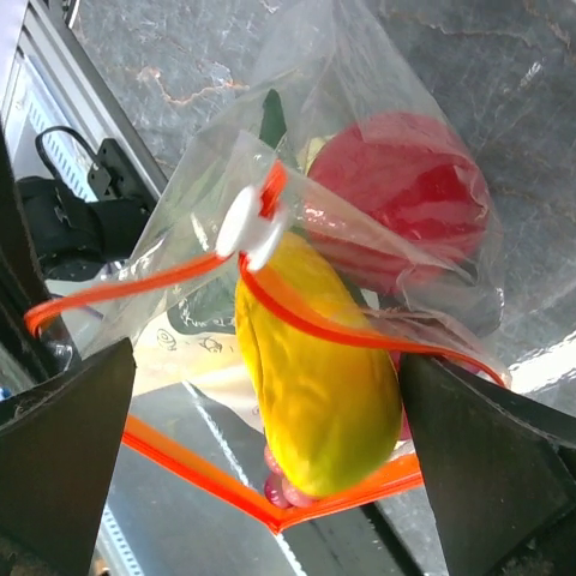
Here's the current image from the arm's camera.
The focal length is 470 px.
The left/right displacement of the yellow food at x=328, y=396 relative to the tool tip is 2cm right.
